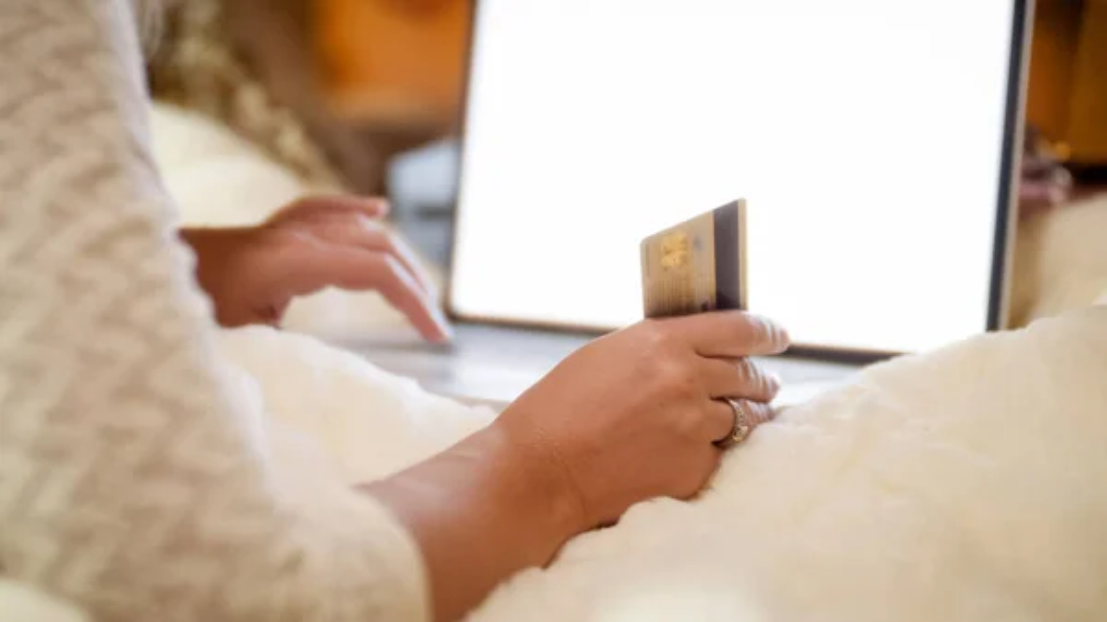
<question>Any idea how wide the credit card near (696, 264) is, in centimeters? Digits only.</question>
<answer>6</answer>
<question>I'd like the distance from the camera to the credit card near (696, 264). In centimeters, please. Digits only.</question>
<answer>48</answer>
